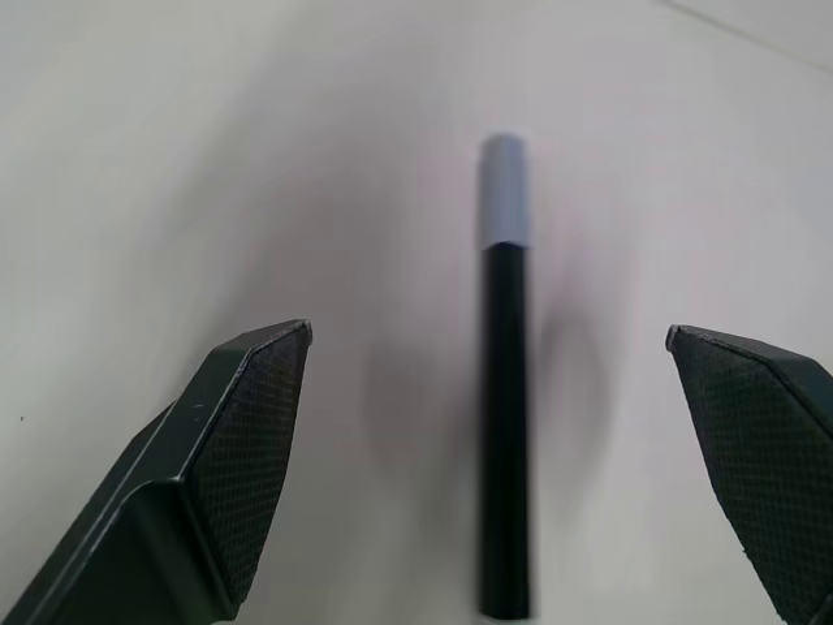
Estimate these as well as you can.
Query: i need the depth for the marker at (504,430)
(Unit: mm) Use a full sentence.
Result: The marker at (504,430) appears at a camera distance of 121 mm.
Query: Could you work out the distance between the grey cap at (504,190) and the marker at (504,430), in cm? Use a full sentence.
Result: Going straight from the grey cap at (504,190) to the marker at (504,430) covers 7.0 cm.
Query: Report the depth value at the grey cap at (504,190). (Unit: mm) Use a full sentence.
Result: The camera is separated from the grey cap at (504,190) by 151 mm.
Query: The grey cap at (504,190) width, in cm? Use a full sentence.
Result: Measured across, the grey cap at (504,190) comes to 1.5 cm.
